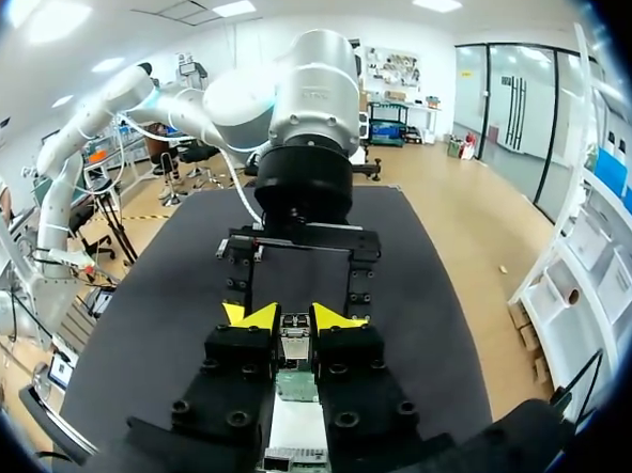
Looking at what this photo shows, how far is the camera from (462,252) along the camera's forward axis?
147.7cm

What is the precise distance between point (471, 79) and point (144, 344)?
201.88 inches

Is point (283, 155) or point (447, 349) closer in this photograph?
point (283, 155)

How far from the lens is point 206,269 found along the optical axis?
409mm

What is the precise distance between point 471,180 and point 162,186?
4339 millimetres

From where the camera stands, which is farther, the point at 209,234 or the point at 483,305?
the point at 483,305

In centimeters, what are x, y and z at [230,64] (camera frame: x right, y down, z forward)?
(-151.5, -311.4, 299.1)

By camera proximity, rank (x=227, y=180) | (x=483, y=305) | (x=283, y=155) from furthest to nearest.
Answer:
(x=227, y=180), (x=483, y=305), (x=283, y=155)

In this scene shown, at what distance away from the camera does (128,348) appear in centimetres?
25.0

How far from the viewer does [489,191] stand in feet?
7.323

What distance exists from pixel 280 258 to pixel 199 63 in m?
4.596

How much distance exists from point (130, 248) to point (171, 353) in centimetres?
139.4

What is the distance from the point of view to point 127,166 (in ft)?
11.517

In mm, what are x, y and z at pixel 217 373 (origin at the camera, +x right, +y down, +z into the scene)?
(-34, 49, 64)

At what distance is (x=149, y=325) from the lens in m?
0.295

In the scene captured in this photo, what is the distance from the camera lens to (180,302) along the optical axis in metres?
0.342

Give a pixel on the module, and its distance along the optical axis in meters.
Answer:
[294, 337], 0.106 meters

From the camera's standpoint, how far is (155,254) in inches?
17.32
